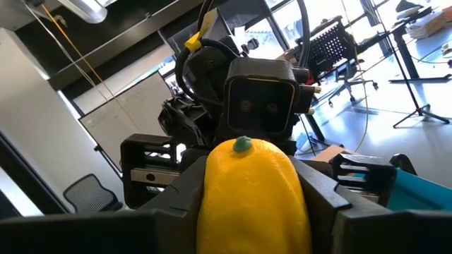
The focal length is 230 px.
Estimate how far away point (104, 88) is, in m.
3.510
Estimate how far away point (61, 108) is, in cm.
324.6
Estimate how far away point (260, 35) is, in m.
3.703
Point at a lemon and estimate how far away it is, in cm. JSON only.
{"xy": [253, 221], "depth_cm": 6.7}
